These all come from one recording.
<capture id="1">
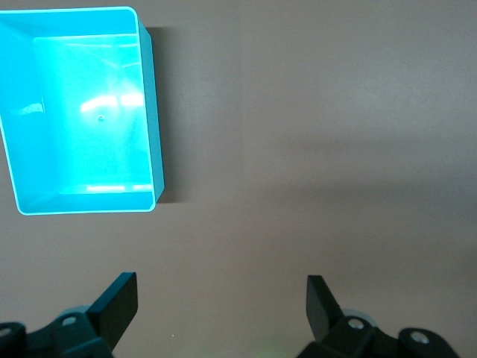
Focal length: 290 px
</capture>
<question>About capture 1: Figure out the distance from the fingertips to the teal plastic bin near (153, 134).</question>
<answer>around 16.5 inches</answer>
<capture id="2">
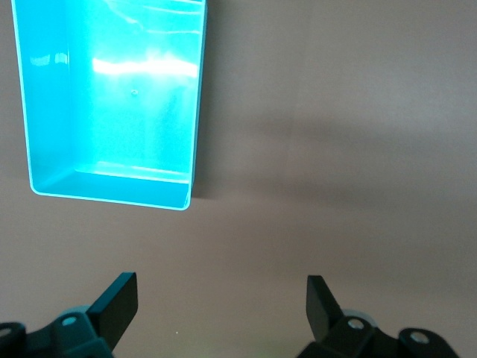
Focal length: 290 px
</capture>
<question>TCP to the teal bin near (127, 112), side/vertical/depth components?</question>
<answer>7.3 inches left, 6.0 inches up, 13.6 inches forward</answer>
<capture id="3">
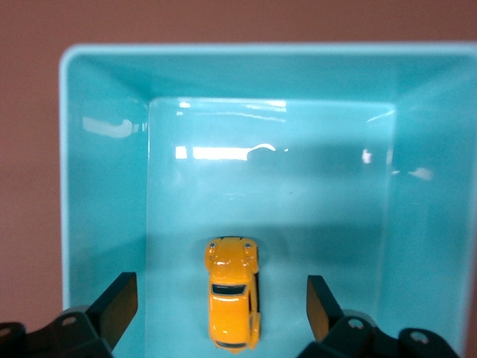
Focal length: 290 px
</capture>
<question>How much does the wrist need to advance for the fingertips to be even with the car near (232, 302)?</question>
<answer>around 2.6 inches</answer>
